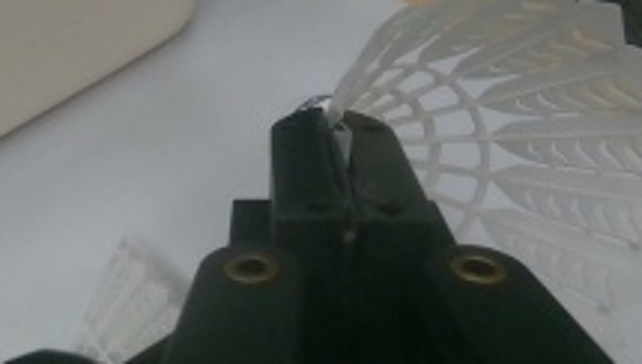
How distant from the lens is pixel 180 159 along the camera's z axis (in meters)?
0.33

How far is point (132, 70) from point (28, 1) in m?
0.09

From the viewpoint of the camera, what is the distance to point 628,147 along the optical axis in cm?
16.0

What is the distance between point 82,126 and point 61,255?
75mm

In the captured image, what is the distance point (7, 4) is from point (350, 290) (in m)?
0.24

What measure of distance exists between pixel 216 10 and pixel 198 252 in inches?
6.46

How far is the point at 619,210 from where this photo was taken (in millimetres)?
164

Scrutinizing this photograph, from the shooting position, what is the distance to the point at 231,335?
63 mm

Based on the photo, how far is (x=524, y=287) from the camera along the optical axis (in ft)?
0.24

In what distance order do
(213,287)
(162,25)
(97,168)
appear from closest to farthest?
(213,287), (97,168), (162,25)

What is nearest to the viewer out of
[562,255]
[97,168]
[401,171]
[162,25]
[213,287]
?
[213,287]

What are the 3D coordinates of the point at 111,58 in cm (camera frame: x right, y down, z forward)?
(-11.2, -6.6, 33.4)

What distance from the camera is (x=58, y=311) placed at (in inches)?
10.92

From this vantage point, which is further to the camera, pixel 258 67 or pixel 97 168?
pixel 258 67

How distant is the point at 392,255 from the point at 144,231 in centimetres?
24.0

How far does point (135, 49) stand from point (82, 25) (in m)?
0.05

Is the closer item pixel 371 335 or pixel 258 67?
pixel 371 335

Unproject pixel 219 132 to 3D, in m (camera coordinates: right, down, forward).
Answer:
(-0.054, -0.026, 0.338)

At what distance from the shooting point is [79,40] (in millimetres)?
305

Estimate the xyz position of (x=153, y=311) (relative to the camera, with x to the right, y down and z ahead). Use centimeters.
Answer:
(-5.9, 4.5, 22.7)

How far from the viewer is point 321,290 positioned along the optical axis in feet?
0.27

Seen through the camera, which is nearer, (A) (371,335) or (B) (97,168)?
(A) (371,335)

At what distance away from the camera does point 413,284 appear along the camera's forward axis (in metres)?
0.08
